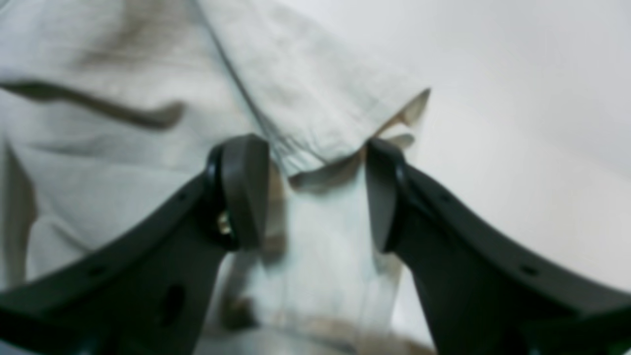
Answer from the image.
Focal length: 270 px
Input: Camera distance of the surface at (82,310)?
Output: around 0.046m
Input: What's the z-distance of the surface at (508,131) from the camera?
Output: around 0.138m
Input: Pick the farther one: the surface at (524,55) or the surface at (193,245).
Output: the surface at (524,55)
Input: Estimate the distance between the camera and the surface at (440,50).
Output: around 0.132m
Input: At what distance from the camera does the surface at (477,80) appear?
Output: around 0.134m
